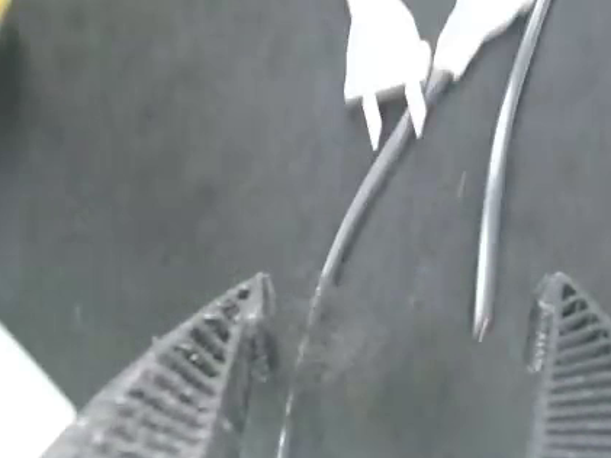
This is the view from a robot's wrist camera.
Operator: Tell me the distance from the camera to point (119, 336). Reply in plain English.
Robot: Its depth is about 7.0 inches.
Operator: How far is point (244, 84) from me, looking through this camera? Reply in plain English.
Robot: Its depth is about 7.7 inches.
Operator: Camera distance of point (328, 161)? Reply in plain English.
Robot: Maybe 7.5 inches.
Operator: depth of point (95, 374)
Reply in plain English.
Robot: Roughly 6.9 inches.
Operator: How far do you reckon point (244, 84) is from point (322, 405)? Reply in plain English.
Robot: Roughly 3.7 inches in a straight line.
Operator: What's the distance from my viewpoint to point (142, 241)? Reply in plain English.
Robot: About 7.2 inches.
Operator: What distance separates point (119, 336) from point (328, 161)? Reply in plain English.
Robot: ~2.9 inches
